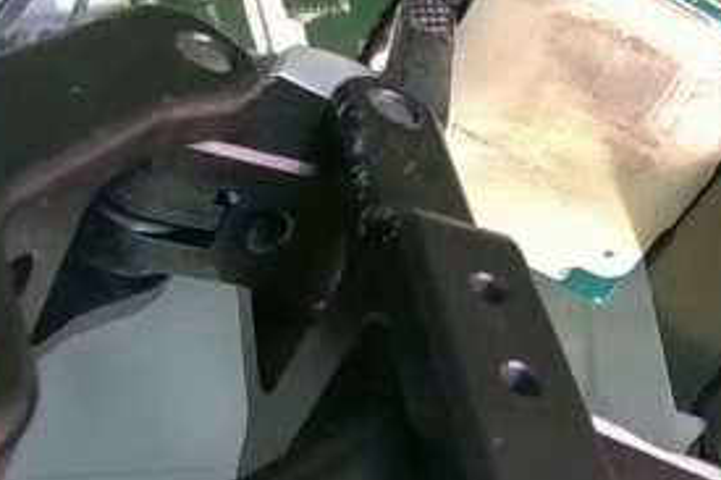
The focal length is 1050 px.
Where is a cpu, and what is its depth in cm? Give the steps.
Location: (601, 119)
Endpoints: (455, 36), (707, 182)
Apparent size = √((707 − 455)² + (182 − 36)²) = 291 px
Actual size ≈ 4.2 cm
Depth = focal length × actual size ÷ apparent size = 1050 × 4.2 ÷ 291 = 15.2 cm
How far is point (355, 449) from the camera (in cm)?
7.4
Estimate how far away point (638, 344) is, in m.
0.288
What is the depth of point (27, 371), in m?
0.064
